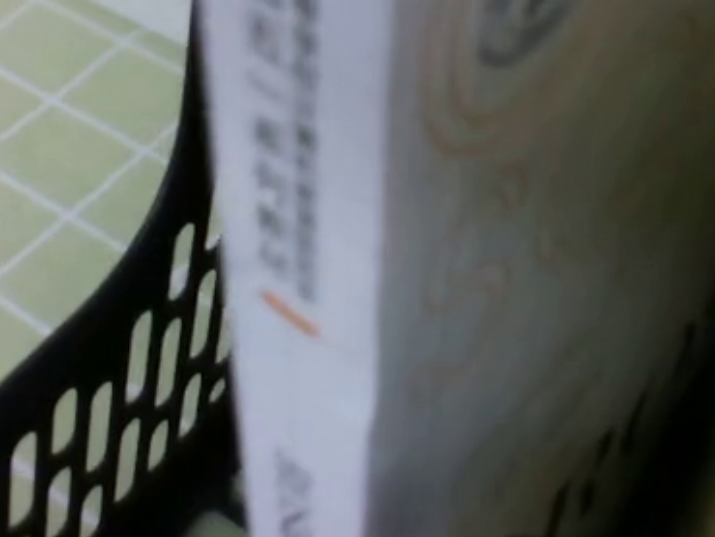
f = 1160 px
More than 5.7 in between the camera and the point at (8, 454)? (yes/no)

Yes

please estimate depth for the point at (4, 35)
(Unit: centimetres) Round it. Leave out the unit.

47

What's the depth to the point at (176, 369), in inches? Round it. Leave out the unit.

12

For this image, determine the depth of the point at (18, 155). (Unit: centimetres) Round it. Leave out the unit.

43

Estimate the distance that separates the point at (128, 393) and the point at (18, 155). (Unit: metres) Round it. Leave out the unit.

0.17

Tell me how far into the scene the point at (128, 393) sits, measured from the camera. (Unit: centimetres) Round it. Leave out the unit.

29

